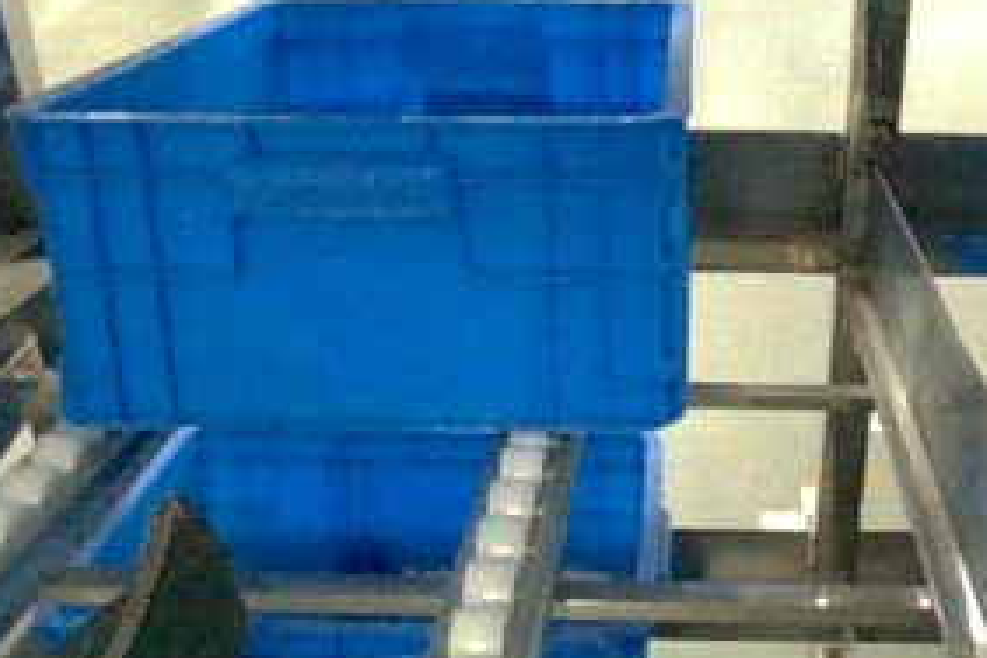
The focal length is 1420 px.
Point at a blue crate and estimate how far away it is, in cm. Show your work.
Location: (337, 215)
Opposite edges: (43, 215), (687, 215)
Size in pixels = 687 - 43 = 644 px
Real size ~ 30.7 cm
Depth = focal length * real size / size in pixels = 1420 * 30.7 / 644 = 67.7 cm
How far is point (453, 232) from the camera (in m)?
0.67
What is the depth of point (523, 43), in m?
1.07
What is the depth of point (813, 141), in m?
1.09
